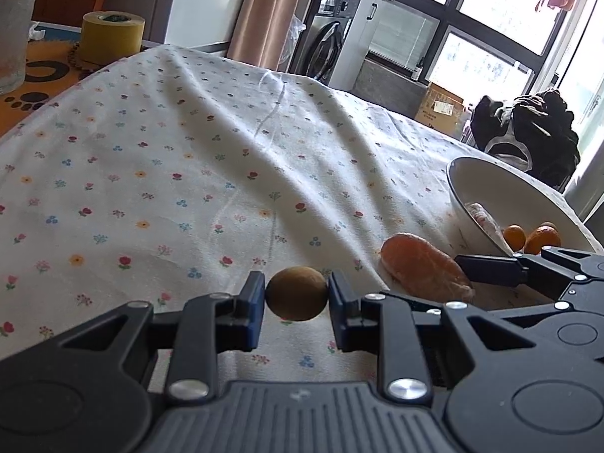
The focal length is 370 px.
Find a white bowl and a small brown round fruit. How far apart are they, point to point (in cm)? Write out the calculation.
White bowl: at (487, 184), depth ≈ 34.4 cm
Small brown round fruit: at (295, 290), depth ≈ 13.3 cm
Difference across the image ≈ 19.8 cm
Depth difference = 34.4 − 13.3 = 21.1 cm
Straight-line distance = √(difference across the image² + depth difference²) = √(19.8² + 21.1²) = 28.9 cm
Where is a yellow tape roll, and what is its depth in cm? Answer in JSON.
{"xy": [111, 36], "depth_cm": 36.2}
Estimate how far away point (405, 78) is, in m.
2.621
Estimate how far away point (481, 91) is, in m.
2.547
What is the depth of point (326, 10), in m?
1.611
